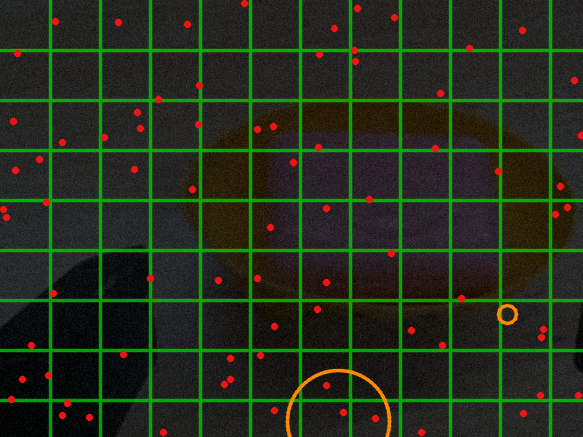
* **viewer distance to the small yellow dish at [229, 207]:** 18.3 cm
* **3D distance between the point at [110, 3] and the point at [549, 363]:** 25.8 cm
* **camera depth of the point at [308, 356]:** 20.2 cm
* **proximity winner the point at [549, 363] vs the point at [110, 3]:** The point at [549, 363]
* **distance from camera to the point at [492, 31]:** 28.5 cm
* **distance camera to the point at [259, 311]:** 20.8 cm
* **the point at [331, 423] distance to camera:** 19.2 cm
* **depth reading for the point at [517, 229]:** 18.7 cm
